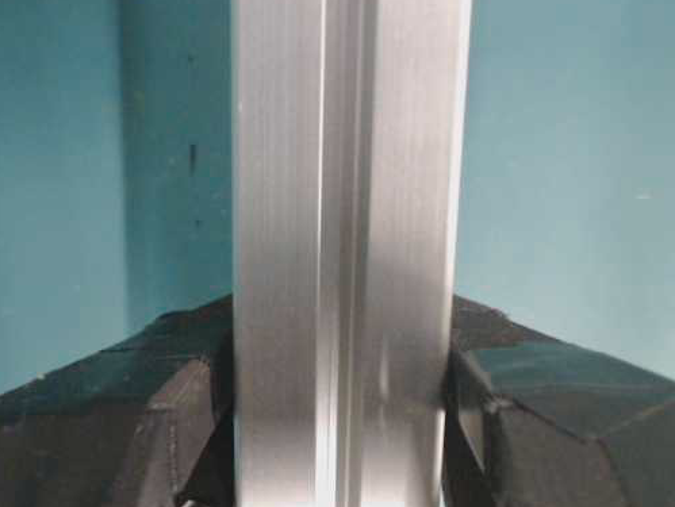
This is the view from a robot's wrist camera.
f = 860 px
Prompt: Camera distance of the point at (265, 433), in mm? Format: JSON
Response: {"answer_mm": 116}

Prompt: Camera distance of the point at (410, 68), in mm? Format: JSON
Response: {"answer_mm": 107}

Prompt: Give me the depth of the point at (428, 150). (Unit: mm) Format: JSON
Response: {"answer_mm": 109}

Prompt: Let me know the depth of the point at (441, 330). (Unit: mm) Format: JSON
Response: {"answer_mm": 113}

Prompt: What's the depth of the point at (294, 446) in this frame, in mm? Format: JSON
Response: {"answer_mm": 116}

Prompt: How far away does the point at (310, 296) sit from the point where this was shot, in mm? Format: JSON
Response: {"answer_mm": 113}

